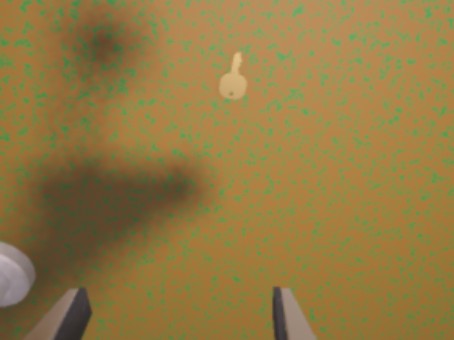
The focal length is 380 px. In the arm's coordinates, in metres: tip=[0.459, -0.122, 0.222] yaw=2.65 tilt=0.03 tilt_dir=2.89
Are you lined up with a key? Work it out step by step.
Key: at (234, 80)
Where the gripper would land: (211, 81)
Error right in the image ~ 0.022 m
Error up in the image ~ 0.002 m
Image right, in the arm's axes = (cos(yaw), sin(yaw)) = (cos(2.65), sin(2.65)) = (-0.882, 0.472)
Image up, in the arm's axes = (-sin(yaw), cos(yaw)) = (-0.472, -0.882)
Move = error right * image right + error up * image up = 0.022 * (-0.882, 0.472) + 0.002 * (-0.472, -0.882) = (-0.020, 0.009) m
New position = tip + move = (0.459, -0.122) + (-0.020, 0.009) = (0.439, -0.113) m
Distance to move = sqrt((-0.020)**2 + 0.009**2) = 0.022 m
Lined up (within 0.02 m)? 0.022 >= 0.02, so no
